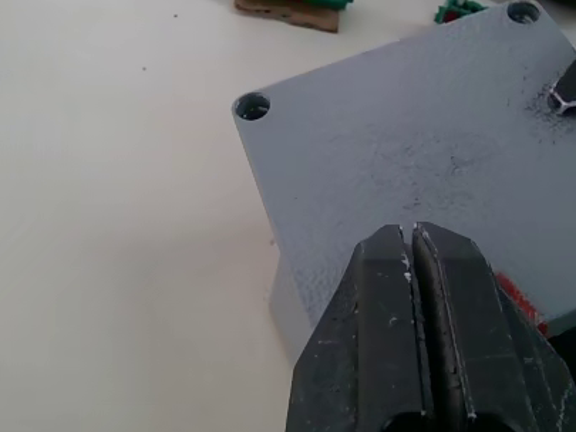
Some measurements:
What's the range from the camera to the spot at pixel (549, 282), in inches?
3.9in.
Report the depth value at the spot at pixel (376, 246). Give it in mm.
87mm.
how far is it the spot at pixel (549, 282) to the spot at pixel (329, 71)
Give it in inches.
2.6in.
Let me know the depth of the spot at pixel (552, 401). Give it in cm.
5.9cm.
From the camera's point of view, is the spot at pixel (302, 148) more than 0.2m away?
Nope.
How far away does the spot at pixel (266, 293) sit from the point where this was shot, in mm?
155mm.
